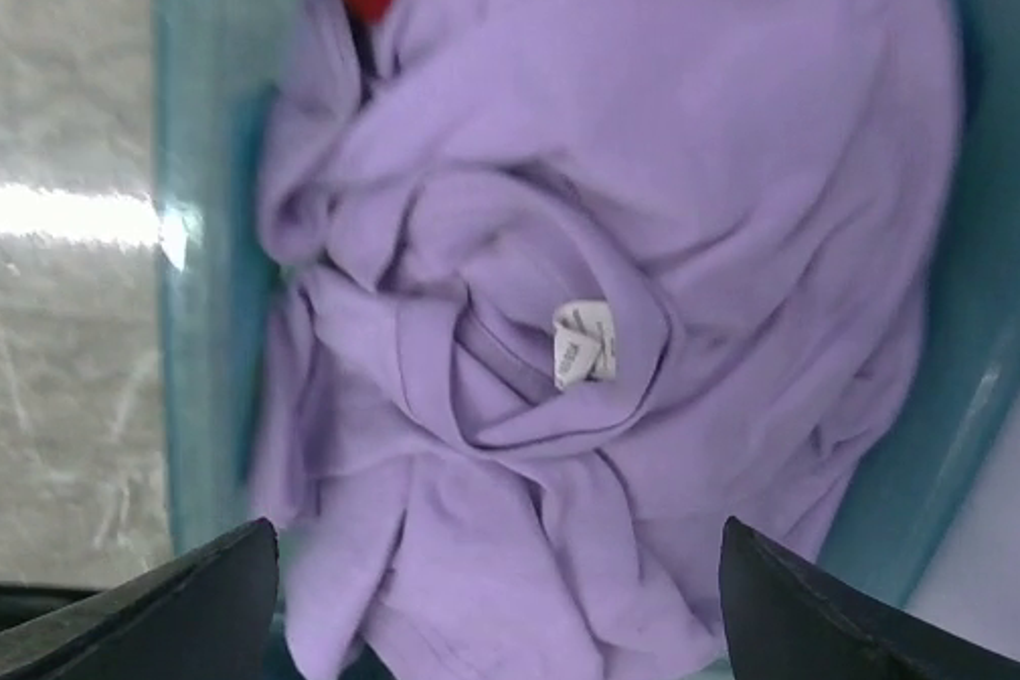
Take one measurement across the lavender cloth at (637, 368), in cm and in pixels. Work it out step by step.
Real size ≈ 21.4 cm
Edge pixels: (267, 358), (910, 376)
Apparent size = √((910 − 267)² + (376 − 358)²) = 643 px
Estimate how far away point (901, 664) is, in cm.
8.1
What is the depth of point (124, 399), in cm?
31.2
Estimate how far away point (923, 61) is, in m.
0.220
